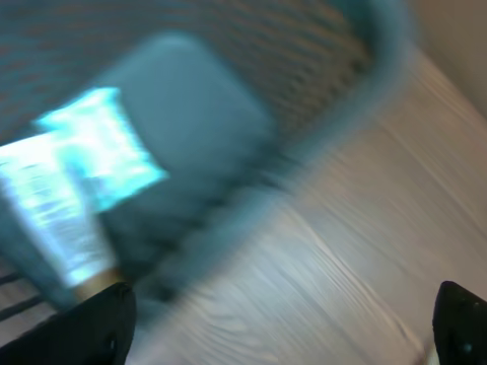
fingertips → the white packet near (21,165) - 40.5cm
fingertips → the green packet near (102,151) - 39.4cm
